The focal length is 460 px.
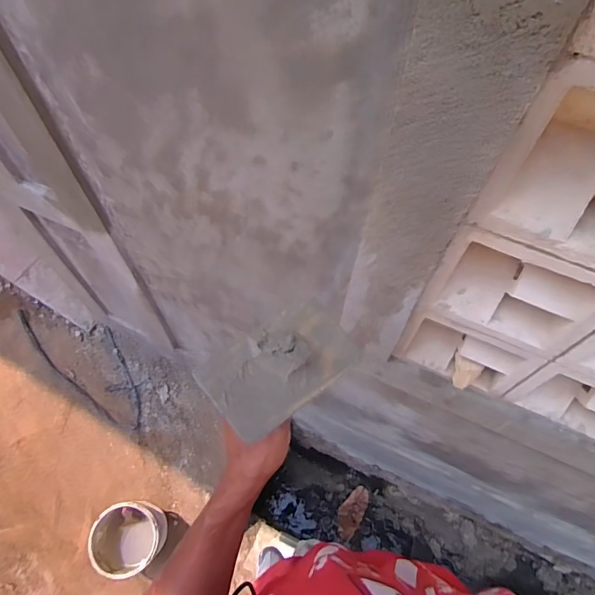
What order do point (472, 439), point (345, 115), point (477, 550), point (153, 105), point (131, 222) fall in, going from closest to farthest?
point (345, 115)
point (153, 105)
point (131, 222)
point (472, 439)
point (477, 550)

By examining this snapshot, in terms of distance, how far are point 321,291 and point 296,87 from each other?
363mm

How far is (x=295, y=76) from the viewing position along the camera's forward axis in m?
0.432

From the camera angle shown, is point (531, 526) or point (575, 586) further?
point (575, 586)

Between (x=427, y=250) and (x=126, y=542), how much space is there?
47.47 inches

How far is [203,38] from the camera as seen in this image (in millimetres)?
441

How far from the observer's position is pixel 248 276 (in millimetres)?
832

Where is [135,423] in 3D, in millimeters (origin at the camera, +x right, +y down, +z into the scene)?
(-511, 396, 1436)

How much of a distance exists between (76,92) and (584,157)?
0.595m

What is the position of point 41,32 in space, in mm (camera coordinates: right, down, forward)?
(-295, -305, 524)

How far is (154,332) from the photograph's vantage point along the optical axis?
134.4 centimetres

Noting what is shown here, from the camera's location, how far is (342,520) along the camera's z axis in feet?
5.562

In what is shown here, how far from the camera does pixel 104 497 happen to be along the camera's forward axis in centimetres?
133.9

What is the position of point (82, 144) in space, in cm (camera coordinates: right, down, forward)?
(-32.9, -23.3, 69.5)

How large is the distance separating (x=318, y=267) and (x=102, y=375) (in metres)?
1.065

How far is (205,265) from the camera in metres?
0.863

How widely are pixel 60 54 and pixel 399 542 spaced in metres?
1.785

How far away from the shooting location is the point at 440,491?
1416 mm

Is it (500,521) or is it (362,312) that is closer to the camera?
(362,312)

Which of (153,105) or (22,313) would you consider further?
(22,313)

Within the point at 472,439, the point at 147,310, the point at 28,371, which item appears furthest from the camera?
the point at 28,371

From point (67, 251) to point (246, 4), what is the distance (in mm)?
907

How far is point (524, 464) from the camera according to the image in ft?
3.290
